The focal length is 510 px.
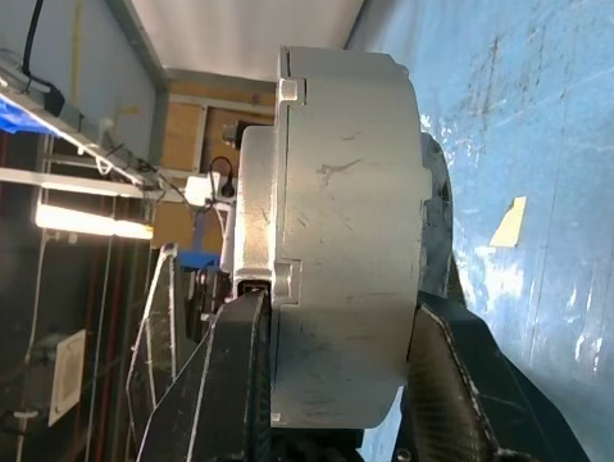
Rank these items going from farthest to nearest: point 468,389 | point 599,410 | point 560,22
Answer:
point 560,22 → point 599,410 → point 468,389

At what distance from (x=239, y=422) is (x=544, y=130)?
0.223 meters

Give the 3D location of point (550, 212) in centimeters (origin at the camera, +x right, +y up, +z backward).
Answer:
(10.4, 0.8, -22.3)

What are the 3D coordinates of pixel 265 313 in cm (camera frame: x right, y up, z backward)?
(-0.7, -1.4, -8.7)

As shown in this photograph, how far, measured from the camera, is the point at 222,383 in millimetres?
68

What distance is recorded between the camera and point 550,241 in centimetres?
21.9

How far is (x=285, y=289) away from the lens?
8.6cm

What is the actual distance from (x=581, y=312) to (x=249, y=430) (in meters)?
0.170

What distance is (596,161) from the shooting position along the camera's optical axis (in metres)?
0.199

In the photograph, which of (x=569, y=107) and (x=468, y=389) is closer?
(x=468, y=389)

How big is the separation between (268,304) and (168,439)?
0.109 ft

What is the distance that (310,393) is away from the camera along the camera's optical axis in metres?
0.094

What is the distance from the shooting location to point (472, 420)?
65 mm

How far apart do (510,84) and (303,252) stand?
9.39 inches

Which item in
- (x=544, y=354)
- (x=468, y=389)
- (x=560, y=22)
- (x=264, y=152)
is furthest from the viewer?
(x=560, y=22)

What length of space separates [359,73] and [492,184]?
19.7cm

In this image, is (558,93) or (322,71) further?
(558,93)

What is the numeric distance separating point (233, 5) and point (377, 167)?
0.885 m

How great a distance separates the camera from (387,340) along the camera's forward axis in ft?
0.290

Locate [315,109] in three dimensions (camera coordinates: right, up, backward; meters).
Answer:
(0.002, 0.022, -0.096)

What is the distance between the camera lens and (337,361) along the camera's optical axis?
0.296 feet

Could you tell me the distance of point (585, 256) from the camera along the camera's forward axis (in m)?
0.196

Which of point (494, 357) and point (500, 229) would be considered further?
point (500, 229)
